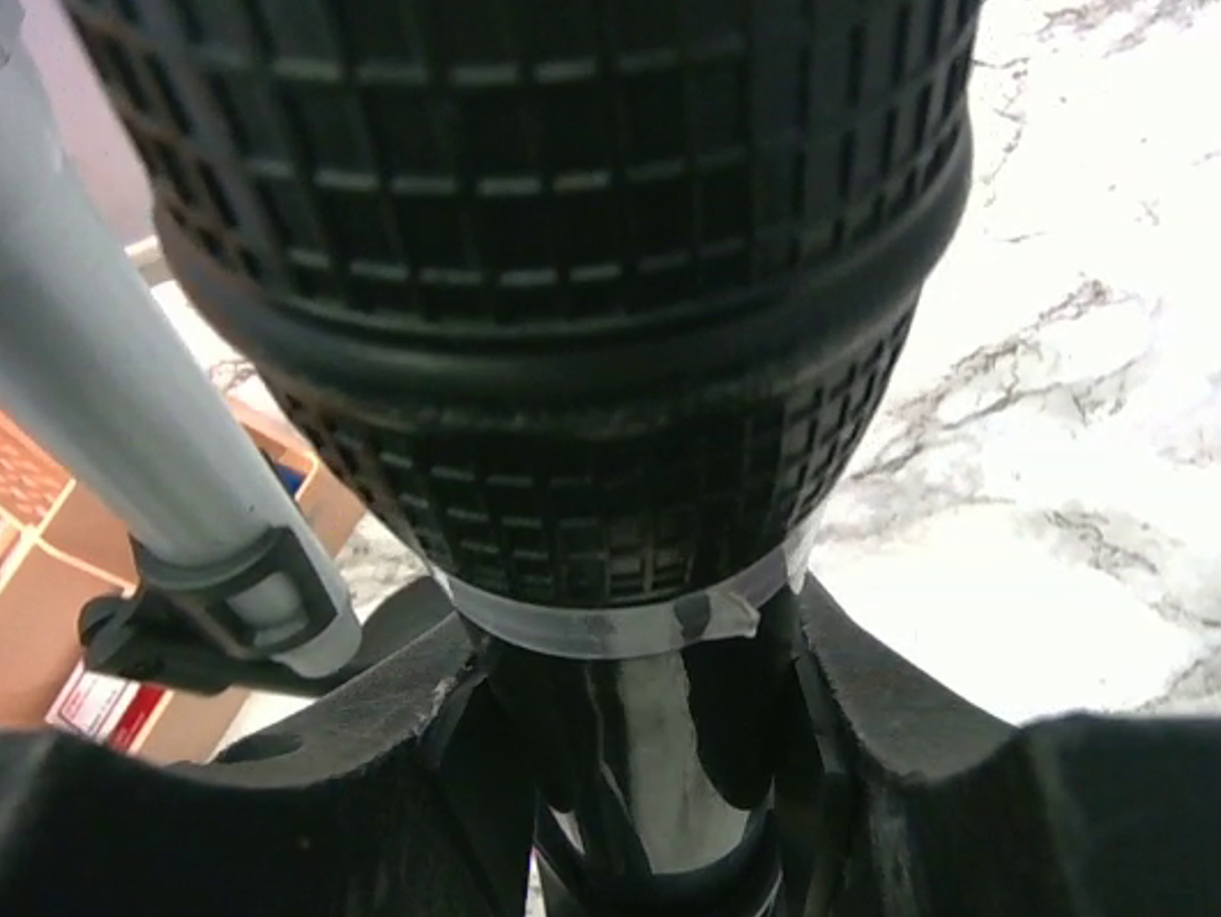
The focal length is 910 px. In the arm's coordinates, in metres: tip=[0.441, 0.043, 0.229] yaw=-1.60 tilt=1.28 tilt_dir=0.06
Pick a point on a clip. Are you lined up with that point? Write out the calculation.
Clip: at (217, 620)
Going straight down, the gripper lands at: (669, 572)
Offset right in the image ≈ -0.134 m
Offset up in the image ≈ 0.010 m (measured parallel to the ground, though from here the point appears below the landing spot)
Image right, in the arm's axes = (cos(yaw), sin(yaw)) = (cos(-1.60), sin(-1.60)) = (-0.029, -1.000)
Image up, in the arm's axes = (-sin(yaw), cos(yaw)) = (1.000, -0.029)
Move = offset right · image right + offset up · image up = -0.134 · (-0.029, -1.000) + 0.010 · (1.000, -0.029) = (0.014, 0.134) m
Goal = tip + move = (0.441, 0.043) + (0.014, 0.134) = (0.455, 0.177) m
Distance to move = √(0.014² + 0.134²) = 0.135 m
Lined up (within 0.02 m)? 0.135 ≥ 0.02, so no
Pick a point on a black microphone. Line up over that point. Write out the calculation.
Black microphone: at (563, 240)
Going straight down, the gripper lands at: (669, 572)
Offset right in the image ≈ 0.028 m (measured parallel to the ground, though from here the point appears left of the landing spot)
Offset up in the image ≈ -0.010 m (measured parallel to the ground, though from here the point appears above the landing spot)
Image right, in the arm's axes = (cos(yaw), sin(yaw)) = (cos(-1.60), sin(-1.60)) = (-0.029, -1.000)
Image up, in the arm's axes = (-sin(yaw), cos(yaw)) = (1.000, -0.029)
Move = offset right · image right + offset up · image up = 0.028 · (-0.029, -1.000) + (-0.010) · (1.000, -0.029) = (-0.011, -0.028) m
Goal = tip + move = (0.441, 0.043) + (-0.011, -0.028) = (0.430, 0.015) m
Distance to move = √((-0.011)² + (-0.028)²) = 0.030 m
Lined up before moving (within 0.02 m)? 0.030 ≥ 0.02, so no
